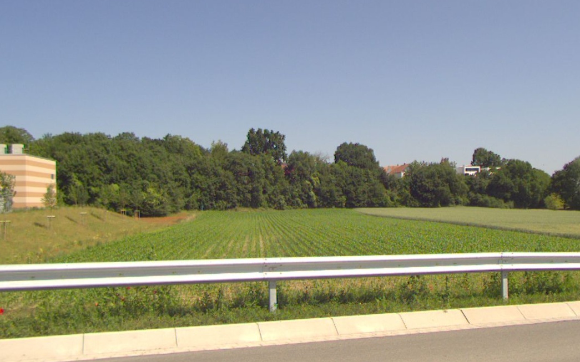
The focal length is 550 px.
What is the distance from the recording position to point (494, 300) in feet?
28.2

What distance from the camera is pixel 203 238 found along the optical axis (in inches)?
2149

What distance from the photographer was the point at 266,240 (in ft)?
172

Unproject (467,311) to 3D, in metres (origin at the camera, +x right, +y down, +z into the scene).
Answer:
(2.54, 1.79, 7.66)

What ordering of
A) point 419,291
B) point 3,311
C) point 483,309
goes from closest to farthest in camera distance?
point 483,309 < point 419,291 < point 3,311

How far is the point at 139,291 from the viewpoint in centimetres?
766

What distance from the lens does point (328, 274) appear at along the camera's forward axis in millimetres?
7787

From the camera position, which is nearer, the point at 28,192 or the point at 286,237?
the point at 286,237

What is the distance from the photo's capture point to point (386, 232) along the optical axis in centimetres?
5577

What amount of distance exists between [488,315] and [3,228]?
152 ft

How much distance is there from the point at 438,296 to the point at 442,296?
0.51 ft

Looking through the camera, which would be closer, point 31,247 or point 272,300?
point 272,300

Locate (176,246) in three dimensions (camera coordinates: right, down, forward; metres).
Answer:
(-8.65, 4.85, 41.96)

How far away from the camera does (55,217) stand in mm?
59331

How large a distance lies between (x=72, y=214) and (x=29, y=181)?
26.5 ft

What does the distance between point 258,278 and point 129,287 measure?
1.77m

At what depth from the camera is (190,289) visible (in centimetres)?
831

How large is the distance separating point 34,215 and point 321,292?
5520 cm

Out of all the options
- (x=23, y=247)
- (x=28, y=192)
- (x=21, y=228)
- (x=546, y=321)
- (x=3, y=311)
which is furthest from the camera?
(x=28, y=192)

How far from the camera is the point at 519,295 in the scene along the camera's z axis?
895 centimetres

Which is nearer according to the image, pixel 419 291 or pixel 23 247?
pixel 419 291

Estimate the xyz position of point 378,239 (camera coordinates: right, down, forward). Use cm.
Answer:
(803, 509, 4928)

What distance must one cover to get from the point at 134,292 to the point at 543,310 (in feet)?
19.7
